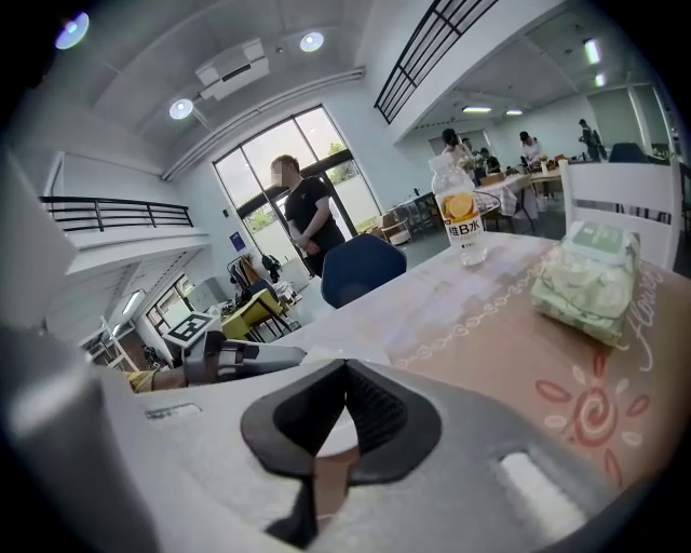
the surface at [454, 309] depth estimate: 19 cm.
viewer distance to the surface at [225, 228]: 347 cm.
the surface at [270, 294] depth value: 168 cm.
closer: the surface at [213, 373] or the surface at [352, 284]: The surface at [213, 373].
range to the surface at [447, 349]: 15 cm.
